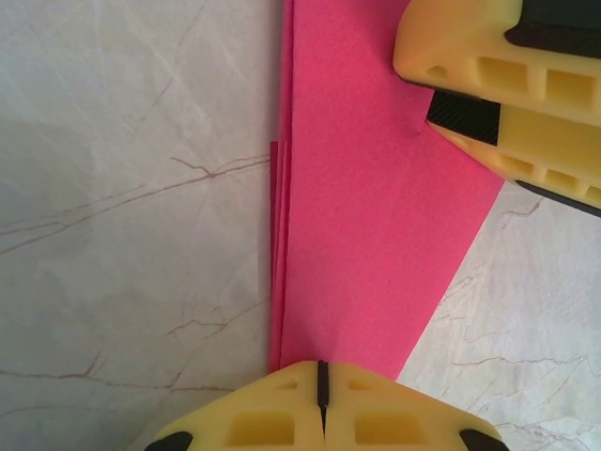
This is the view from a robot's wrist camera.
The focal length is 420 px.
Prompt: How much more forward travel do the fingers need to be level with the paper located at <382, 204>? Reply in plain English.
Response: Roughly 2.8cm.

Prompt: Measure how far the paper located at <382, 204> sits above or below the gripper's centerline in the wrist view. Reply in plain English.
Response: Just 3.2cm up.

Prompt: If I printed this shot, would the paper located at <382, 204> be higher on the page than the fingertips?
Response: Yes.

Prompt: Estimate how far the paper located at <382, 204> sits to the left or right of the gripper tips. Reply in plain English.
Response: It's 1.5cm to the right.

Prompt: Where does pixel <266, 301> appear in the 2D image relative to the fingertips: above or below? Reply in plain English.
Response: In the 2D image, pixel <266, 301> is above the fingertips.

